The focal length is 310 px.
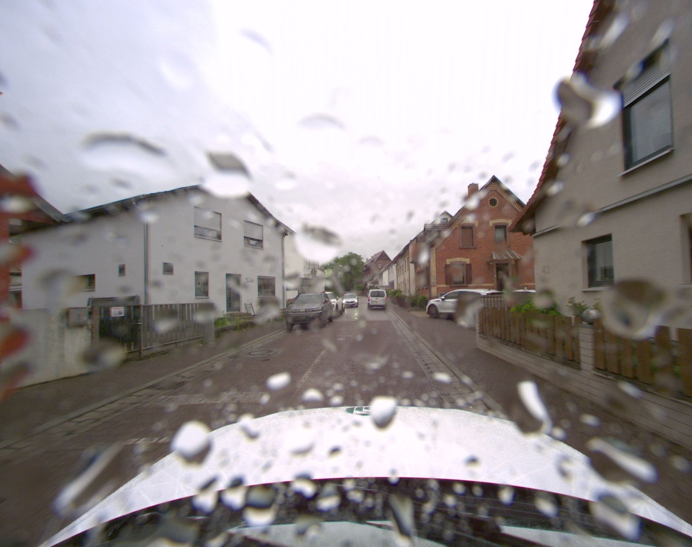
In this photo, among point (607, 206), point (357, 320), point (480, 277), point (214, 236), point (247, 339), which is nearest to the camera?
point (607, 206)

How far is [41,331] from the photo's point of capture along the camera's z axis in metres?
5.89

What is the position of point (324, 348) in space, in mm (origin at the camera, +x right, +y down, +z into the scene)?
(-597, 2123, 8818)

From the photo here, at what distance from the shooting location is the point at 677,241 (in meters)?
4.10

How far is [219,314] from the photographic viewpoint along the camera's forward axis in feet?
52.4

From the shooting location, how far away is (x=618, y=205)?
5.05 metres

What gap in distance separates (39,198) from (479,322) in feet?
29.9

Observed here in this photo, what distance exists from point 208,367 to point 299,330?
6.72 m

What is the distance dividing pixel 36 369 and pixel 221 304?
10.5m

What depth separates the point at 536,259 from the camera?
300 inches

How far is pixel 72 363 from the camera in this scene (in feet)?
20.5

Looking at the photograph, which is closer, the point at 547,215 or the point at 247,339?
the point at 547,215

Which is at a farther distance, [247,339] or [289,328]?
[289,328]

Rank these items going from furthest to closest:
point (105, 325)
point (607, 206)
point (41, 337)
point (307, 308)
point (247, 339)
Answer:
point (307, 308)
point (247, 339)
point (105, 325)
point (41, 337)
point (607, 206)

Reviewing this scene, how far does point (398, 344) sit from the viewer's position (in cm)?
914

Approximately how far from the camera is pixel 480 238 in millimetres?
23387

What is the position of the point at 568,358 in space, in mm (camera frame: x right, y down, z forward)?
(3009, 1129, 3927)

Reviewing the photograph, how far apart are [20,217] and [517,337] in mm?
8881

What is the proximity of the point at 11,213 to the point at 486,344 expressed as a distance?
30.3 feet

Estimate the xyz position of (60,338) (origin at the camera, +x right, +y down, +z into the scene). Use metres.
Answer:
(-5.32, 1.21, 6.13)

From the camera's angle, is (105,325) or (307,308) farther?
(307,308)

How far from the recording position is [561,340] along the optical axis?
4.14 metres

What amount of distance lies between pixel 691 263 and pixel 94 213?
19600 mm
